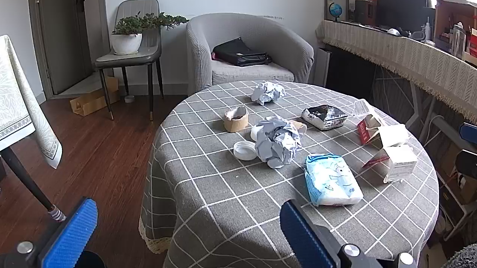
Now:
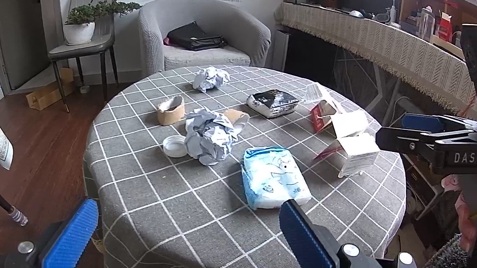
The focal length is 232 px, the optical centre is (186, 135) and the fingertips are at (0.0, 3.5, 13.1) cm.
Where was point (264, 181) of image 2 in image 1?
[325, 182]
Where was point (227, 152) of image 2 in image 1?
[292, 157]
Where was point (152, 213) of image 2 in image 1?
[230, 206]
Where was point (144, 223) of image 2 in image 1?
[223, 215]
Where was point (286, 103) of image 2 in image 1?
[337, 117]
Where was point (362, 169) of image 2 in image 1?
[402, 177]
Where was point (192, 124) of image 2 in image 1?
[261, 131]
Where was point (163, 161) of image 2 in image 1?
[234, 163]
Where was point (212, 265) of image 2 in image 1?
[285, 251]
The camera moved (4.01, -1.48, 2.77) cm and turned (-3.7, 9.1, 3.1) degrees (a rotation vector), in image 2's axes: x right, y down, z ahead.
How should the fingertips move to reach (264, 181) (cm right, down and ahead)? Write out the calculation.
Match in image 1: (325, 182)
Lens distortion: too large to triangulate
Depth ≈ 20.5 cm
Right of the camera ≈ 7.3 cm
Down from the camera ≈ 4.4 cm
From the fingertips = (right, down, depth) - fingertips = (7.3, 4.4, 20.5) - (0.0, 3.5, 13.1) = (7.3, 0.9, 7.4) cm
Between the fingers? no
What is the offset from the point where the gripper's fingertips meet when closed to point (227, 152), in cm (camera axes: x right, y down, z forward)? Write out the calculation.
Match in image 1: (292, 157)
Lens distortion: too large to triangulate
Depth ≈ 23.3 cm
Right of the camera = (x - centre x) * depth / focal length = (227 - 186) * 23.3 / 232 = 4.1 cm
Down from the camera = (y - centre y) * depth / focal length = (152 - 135) * 23.3 / 232 = 1.7 cm
From the fingertips = (right, down, depth) - fingertips = (4.1, 1.7, 23.3) - (0.0, 3.5, 13.1) = (4.1, -1.8, 10.2) cm
Between the fingers? no
